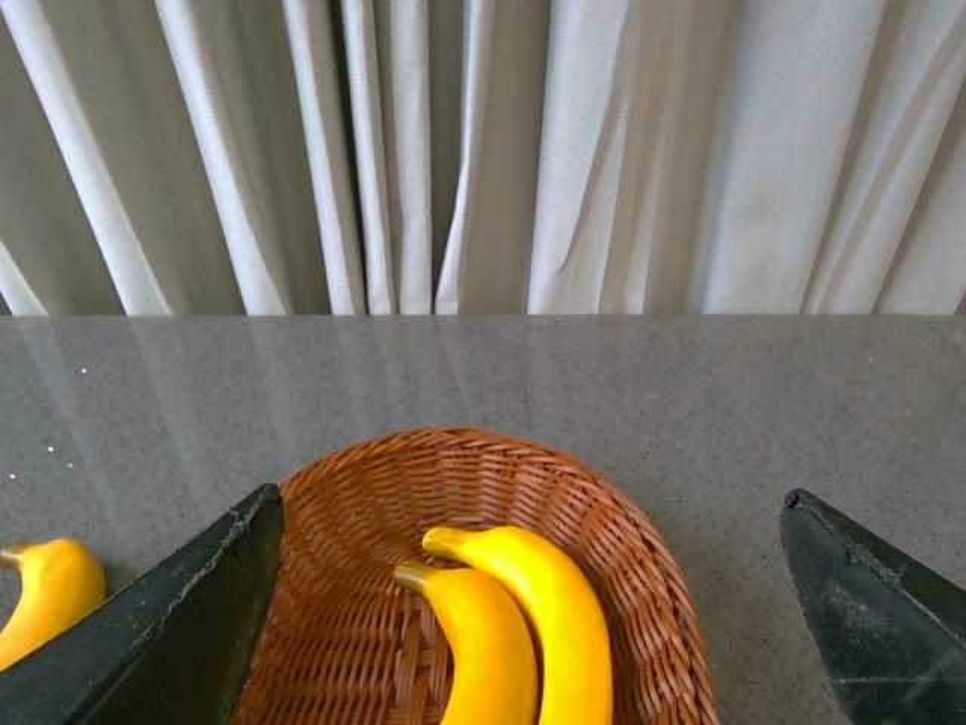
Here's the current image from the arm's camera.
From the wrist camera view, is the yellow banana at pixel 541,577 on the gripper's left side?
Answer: No.
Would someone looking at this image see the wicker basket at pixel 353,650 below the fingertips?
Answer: Yes.
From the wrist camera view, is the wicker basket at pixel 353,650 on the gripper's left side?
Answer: Yes.
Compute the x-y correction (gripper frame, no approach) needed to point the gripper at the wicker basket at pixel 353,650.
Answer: Left: 7.8 centimetres and down: 22.3 centimetres.
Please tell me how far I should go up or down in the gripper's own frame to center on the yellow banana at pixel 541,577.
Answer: Down: 18.4 centimetres.
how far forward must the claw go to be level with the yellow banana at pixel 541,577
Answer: Approximately 14.4 centimetres.
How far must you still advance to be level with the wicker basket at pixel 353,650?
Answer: Approximately 12.8 centimetres.
